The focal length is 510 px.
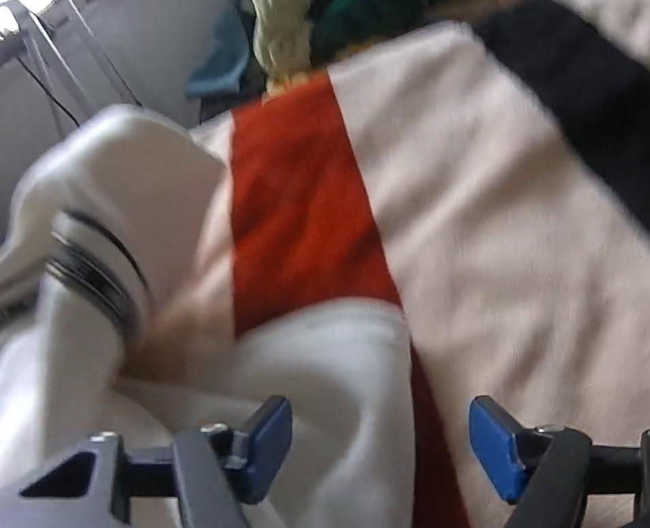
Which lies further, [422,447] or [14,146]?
[14,146]

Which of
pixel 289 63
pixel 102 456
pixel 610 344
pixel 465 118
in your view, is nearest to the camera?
pixel 102 456

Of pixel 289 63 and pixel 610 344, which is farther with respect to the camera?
pixel 289 63

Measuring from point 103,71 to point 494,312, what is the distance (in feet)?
4.731

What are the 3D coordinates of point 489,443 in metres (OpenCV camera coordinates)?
(0.035, 0.039, 0.101)

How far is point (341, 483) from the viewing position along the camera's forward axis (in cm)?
14.8

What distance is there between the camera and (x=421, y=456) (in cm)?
17.0

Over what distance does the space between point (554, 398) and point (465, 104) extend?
0.693 ft

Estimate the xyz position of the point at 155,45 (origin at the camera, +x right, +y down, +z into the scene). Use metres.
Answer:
(-0.515, -0.646, 1.345)

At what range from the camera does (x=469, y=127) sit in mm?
294

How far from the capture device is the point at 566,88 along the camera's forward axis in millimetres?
280

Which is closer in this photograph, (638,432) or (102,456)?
(102,456)

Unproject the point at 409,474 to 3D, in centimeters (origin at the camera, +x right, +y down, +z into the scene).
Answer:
(2.7, 7.0, 15.8)

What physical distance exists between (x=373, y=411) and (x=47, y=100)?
1.595 meters

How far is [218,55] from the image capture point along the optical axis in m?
1.245

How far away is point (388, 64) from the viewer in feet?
1.244

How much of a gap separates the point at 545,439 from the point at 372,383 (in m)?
0.091

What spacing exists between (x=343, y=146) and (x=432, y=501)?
0.239 meters

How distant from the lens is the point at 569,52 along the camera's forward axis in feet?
0.986

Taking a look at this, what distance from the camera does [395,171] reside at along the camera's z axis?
0.965ft

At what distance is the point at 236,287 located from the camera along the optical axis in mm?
288

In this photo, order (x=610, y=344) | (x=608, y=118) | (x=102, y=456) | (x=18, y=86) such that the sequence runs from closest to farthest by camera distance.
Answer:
(x=102, y=456) < (x=610, y=344) < (x=608, y=118) < (x=18, y=86)

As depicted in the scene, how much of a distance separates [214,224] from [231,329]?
0.099 meters
